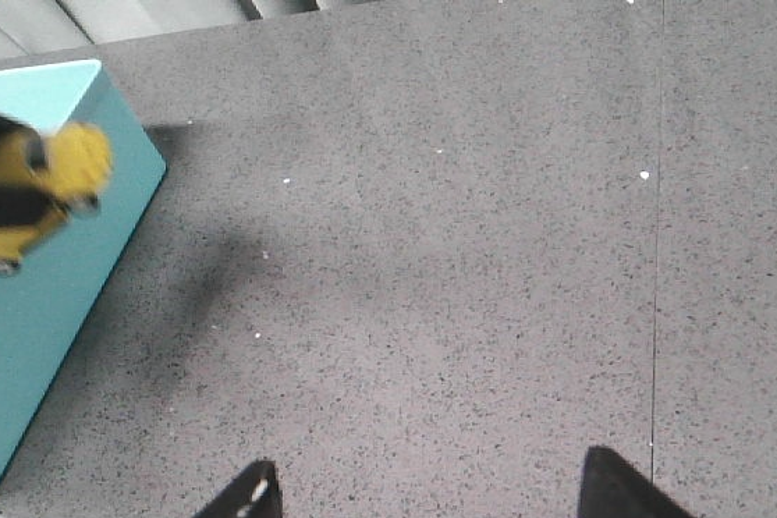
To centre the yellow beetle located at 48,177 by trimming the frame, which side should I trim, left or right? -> right
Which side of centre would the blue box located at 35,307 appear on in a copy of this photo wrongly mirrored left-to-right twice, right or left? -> left
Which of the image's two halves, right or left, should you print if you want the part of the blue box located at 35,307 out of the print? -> right
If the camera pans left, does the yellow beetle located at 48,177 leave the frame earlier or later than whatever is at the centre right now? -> later
